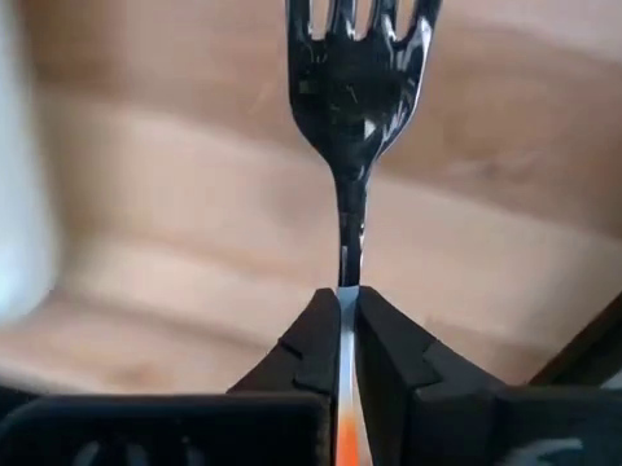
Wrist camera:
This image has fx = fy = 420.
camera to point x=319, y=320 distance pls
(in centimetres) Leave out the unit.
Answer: 8.4
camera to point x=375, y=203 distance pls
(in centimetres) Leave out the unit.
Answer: 12.7
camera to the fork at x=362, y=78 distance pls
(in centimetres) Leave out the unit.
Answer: 8.6
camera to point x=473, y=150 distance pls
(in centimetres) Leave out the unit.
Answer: 11.3
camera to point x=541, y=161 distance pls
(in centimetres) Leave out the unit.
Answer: 11.2
